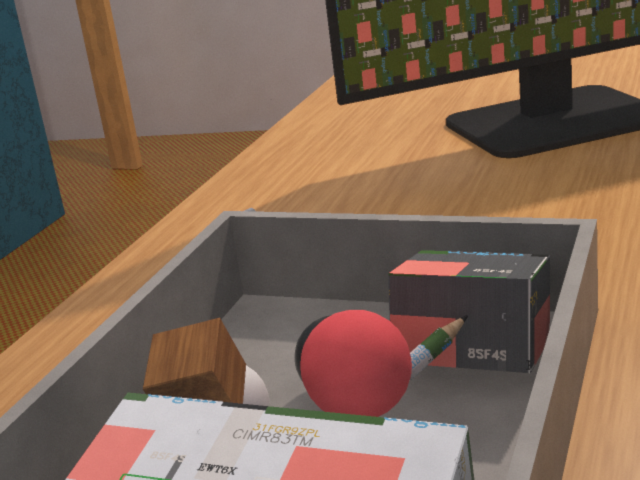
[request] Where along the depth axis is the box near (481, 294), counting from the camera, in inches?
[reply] approx. 25.4 inches
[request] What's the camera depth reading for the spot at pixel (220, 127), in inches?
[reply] approx. 142.0 inches
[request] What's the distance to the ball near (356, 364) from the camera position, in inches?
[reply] approx. 22.4 inches
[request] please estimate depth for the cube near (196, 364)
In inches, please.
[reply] approx. 22.3 inches
